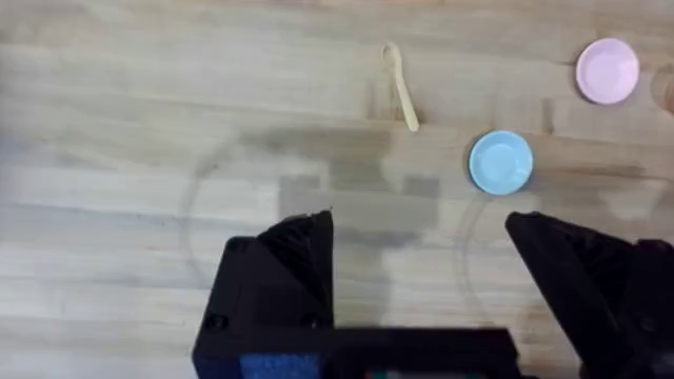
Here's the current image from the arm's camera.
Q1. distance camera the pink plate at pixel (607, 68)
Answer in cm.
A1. 47.7 cm

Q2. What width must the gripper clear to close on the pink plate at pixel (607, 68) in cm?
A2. 7.9 cm

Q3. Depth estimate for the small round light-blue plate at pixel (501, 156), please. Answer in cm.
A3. 47.7 cm

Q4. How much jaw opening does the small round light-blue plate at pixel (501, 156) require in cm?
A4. 7.9 cm

